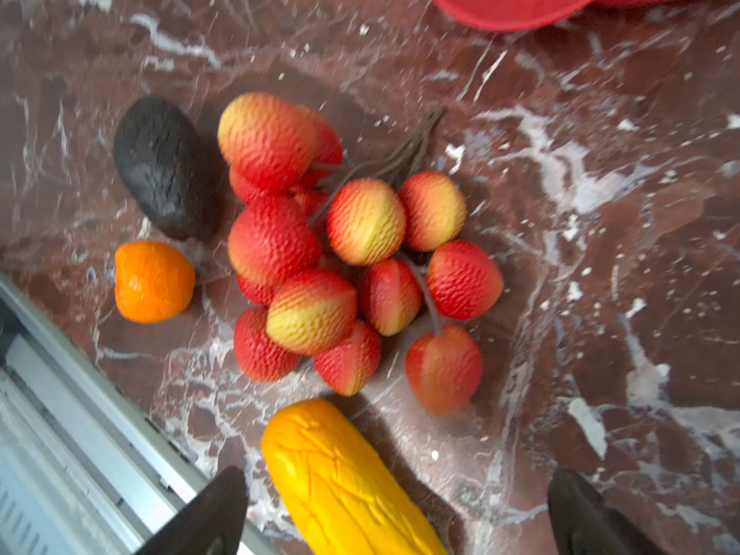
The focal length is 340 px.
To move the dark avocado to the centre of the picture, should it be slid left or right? right
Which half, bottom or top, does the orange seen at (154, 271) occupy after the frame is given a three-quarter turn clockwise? bottom
